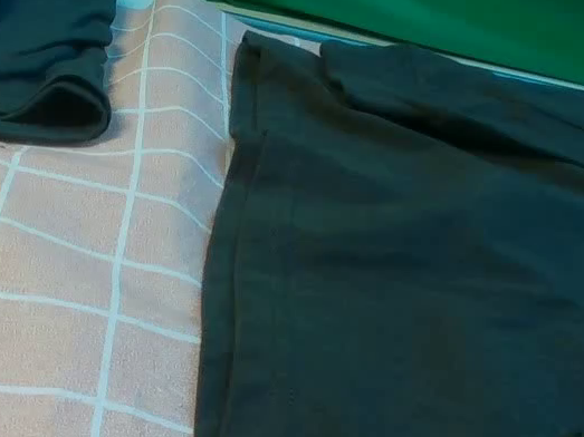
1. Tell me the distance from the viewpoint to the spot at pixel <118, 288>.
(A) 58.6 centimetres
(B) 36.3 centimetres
B
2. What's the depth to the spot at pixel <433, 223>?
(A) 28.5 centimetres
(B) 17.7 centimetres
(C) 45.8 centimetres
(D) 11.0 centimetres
C
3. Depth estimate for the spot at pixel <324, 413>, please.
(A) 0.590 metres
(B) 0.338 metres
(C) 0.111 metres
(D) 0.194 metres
B
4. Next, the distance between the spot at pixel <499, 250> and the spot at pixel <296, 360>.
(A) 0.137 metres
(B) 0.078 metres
A
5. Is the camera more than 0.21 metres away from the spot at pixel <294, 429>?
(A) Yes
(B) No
A
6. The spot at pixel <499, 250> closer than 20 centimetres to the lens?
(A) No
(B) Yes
A
